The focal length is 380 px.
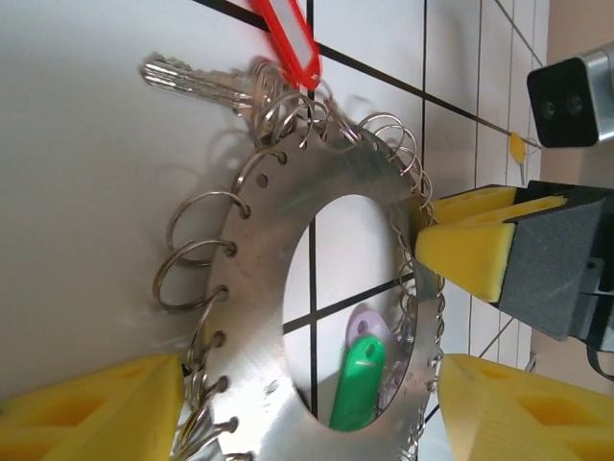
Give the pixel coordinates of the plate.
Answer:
(278, 288)

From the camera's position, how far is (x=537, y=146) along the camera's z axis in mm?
477

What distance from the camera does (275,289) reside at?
11.5 centimetres

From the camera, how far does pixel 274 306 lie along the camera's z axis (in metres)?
0.115

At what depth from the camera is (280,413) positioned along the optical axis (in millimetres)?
117

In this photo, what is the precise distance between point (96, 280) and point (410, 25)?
7.41 inches

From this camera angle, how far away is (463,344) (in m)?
0.294

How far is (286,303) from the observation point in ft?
0.437

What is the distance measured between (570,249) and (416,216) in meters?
0.062

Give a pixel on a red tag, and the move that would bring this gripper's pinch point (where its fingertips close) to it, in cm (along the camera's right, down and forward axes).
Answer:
(288, 38), offset (-0.7, -9.5, 2.4)

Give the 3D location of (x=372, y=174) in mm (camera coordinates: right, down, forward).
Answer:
(27, -23, 153)

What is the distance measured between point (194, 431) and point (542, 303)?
13.9 centimetres

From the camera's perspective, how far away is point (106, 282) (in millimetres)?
86

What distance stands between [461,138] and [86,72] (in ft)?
0.791

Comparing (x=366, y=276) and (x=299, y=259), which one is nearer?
(x=299, y=259)

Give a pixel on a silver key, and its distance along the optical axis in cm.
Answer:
(197,82), 10.1 cm

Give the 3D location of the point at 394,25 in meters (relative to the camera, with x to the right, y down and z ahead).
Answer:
(0.043, -0.099, 0.180)

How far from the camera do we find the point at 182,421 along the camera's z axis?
0.103 meters

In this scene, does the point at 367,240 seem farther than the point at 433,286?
No
